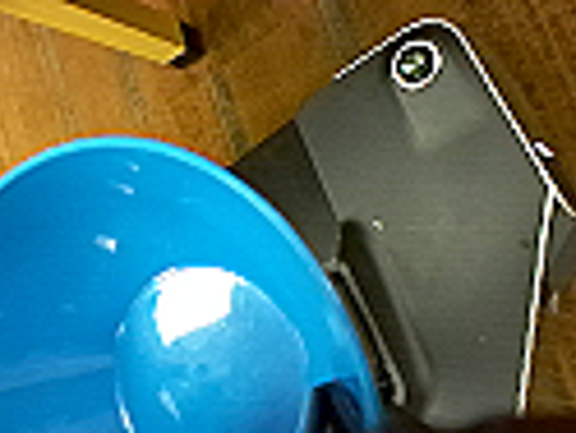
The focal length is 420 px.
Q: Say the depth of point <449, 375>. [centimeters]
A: roughly 46.0 cm
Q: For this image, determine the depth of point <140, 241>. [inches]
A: roughly 6.8 in
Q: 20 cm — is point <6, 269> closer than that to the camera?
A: yes
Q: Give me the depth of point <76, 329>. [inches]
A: roughly 6.9 in
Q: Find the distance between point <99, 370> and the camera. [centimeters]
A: roughly 18.2 cm
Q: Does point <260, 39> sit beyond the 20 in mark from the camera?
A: yes
